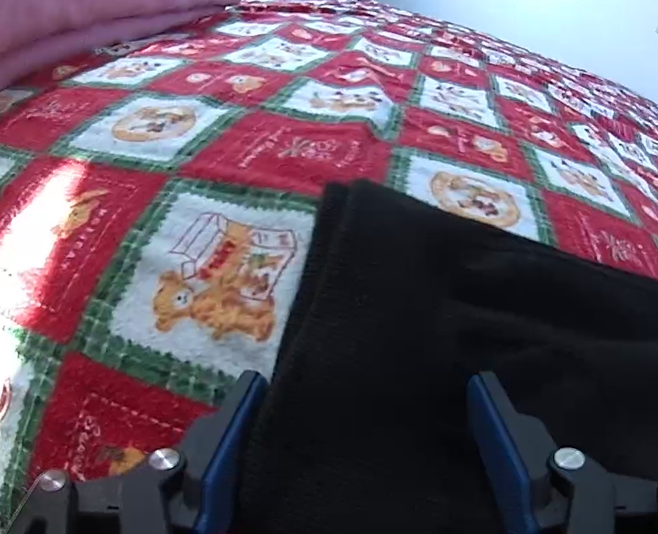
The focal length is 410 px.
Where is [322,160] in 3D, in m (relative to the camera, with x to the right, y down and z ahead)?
(-0.004, -0.055, 0.208)

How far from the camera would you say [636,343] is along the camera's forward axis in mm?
127

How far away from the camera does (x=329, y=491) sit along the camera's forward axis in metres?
0.087

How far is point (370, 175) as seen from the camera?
204 millimetres

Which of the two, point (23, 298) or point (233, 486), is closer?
point (233, 486)

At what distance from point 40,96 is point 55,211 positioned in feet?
0.575

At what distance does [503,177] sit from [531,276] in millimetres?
121

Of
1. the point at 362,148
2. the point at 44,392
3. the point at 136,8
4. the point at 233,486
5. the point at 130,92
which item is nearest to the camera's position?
the point at 233,486

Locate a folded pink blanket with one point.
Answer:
(20,0)

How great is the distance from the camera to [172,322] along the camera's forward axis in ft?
0.440

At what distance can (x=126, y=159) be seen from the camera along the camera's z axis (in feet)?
0.623

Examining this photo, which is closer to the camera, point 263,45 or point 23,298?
point 23,298

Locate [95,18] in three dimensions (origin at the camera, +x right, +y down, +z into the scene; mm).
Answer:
(-252, -259, 317)

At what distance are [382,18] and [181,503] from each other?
3.180 ft

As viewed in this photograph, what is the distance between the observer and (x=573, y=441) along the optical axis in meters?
0.100

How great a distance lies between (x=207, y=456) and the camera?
0.245ft

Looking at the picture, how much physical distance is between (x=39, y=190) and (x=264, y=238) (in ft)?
0.418

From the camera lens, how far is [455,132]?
0.286 m
